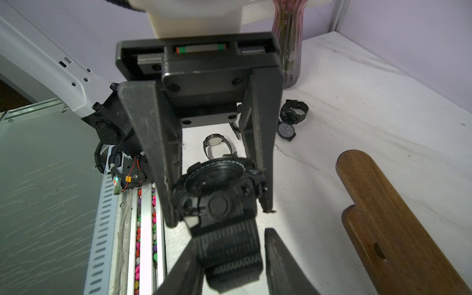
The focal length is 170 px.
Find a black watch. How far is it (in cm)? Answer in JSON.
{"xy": [289, 116], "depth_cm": 39.9}
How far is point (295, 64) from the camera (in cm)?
44.2
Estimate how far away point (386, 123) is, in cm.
38.4
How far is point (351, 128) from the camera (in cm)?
38.6
